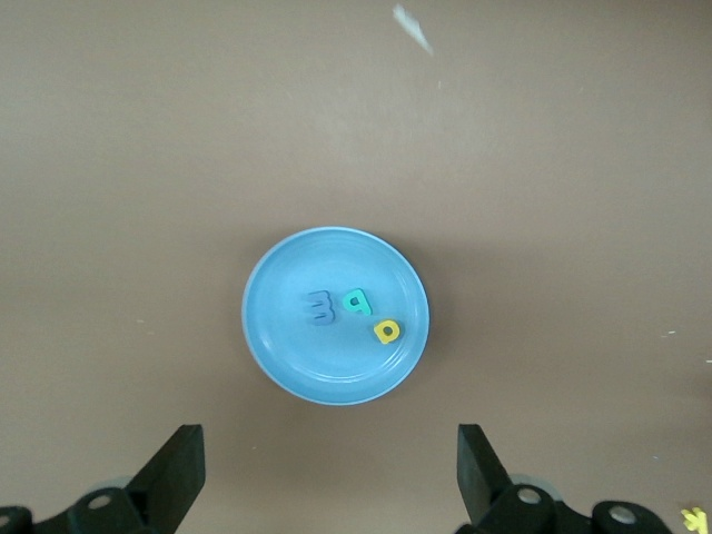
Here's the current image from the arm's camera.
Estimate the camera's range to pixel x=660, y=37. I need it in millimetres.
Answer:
410 mm
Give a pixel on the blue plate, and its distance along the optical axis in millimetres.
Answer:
x=278, y=334, 473 mm
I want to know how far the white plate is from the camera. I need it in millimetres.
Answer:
not found
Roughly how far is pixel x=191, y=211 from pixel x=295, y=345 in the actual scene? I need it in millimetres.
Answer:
183 mm
